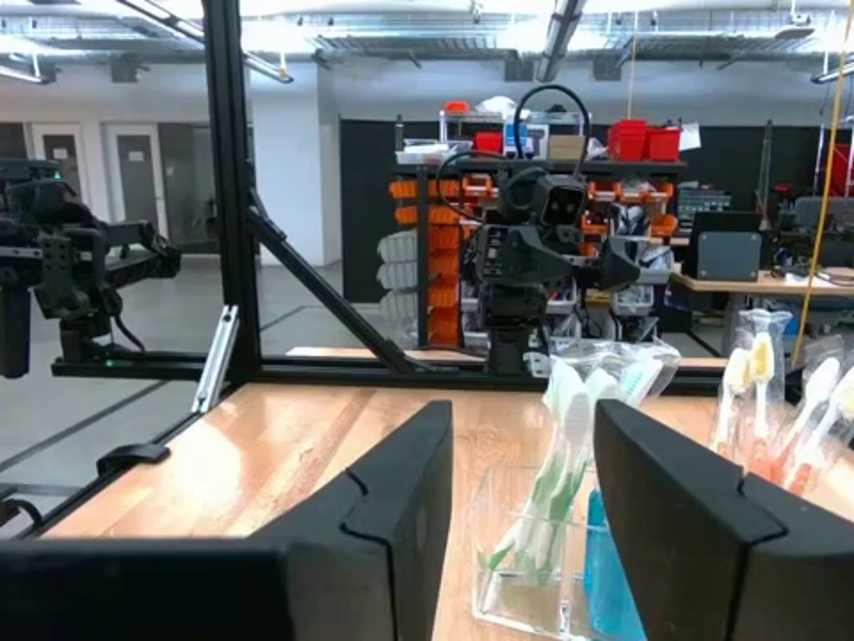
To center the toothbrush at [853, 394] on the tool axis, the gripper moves 203 millimeters to the right and 93 millimeters down.
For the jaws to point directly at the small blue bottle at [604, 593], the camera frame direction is down.
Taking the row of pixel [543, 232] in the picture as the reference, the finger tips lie below it.
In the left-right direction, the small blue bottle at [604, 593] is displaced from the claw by 68 millimeters to the right.
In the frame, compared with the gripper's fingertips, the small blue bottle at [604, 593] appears lower.
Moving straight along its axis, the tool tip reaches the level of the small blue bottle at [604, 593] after 162 millimeters.
